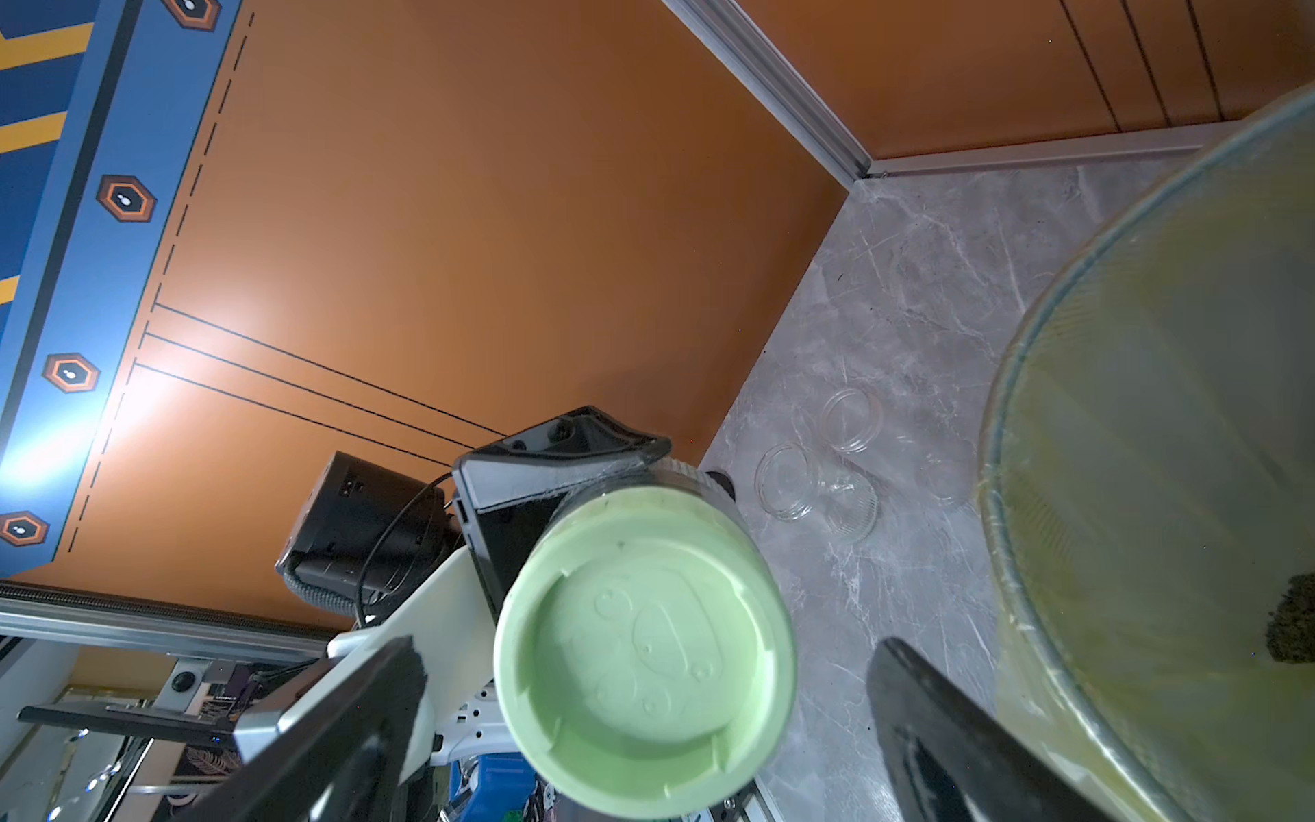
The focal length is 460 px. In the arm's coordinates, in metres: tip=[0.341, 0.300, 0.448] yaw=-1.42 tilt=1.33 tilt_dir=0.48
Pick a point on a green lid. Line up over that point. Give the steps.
Green lid: at (645, 662)
Spot straight below the gripper: (774, 690)
Error right in the picture ≈ -0.022 m
Error up in the picture ≈ 0.006 m
Picture right, in the arm's axes = (cos(yaw), sin(yaw)) = (cos(-1.42), sin(-1.42)) = (0.150, -0.989)
Picture up, in the arm's axes = (-sin(yaw), cos(yaw)) = (0.989, 0.150)
Move = error right × picture right + error up × picture up = -0.022 × (0.150, -0.989) + 0.006 × (0.989, 0.150) = (0.003, 0.023) m
New position = tip + move = (0.341, 0.300) + (0.003, 0.023) = (0.344, 0.323) m
Length of the move = √(0.003² + 0.023²) = 0.023 m
Lined up before moving (within 0.02 m)? 0.023 ≥ 0.02, so no
